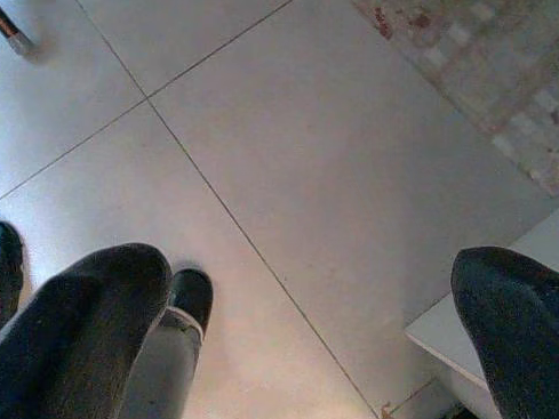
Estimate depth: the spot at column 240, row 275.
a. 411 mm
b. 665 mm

b.

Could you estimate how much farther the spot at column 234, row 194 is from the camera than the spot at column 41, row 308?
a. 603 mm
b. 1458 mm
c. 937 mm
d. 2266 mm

a.

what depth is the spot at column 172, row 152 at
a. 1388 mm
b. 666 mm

b.

